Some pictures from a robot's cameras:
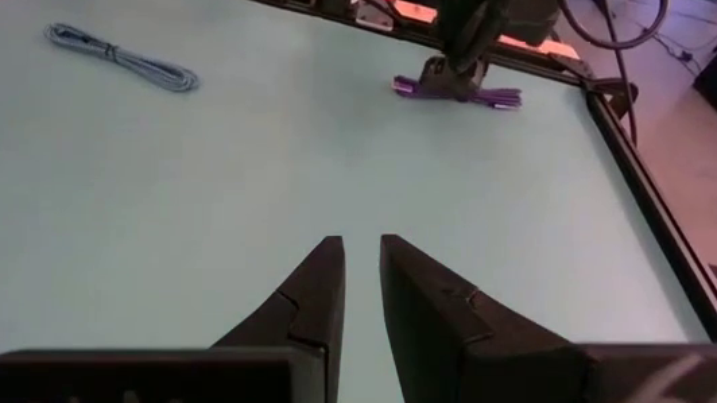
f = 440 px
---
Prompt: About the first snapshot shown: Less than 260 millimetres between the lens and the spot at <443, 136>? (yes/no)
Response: no

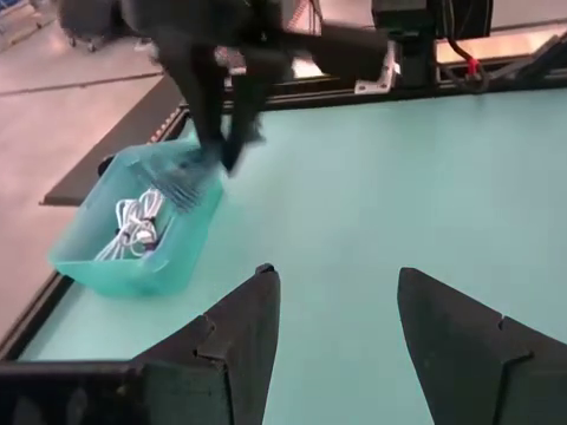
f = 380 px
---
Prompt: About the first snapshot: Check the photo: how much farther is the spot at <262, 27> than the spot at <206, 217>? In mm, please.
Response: 222 millimetres

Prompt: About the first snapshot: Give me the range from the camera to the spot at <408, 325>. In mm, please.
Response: 85 millimetres

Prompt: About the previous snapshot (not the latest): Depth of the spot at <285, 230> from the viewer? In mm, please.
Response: 329 millimetres

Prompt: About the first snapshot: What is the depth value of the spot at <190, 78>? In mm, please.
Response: 421 millimetres

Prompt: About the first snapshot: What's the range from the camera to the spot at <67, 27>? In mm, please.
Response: 426 millimetres

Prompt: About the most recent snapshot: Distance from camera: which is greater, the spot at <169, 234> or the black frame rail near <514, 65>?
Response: the black frame rail near <514, 65>

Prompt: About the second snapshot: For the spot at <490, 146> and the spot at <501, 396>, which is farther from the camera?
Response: the spot at <490, 146>

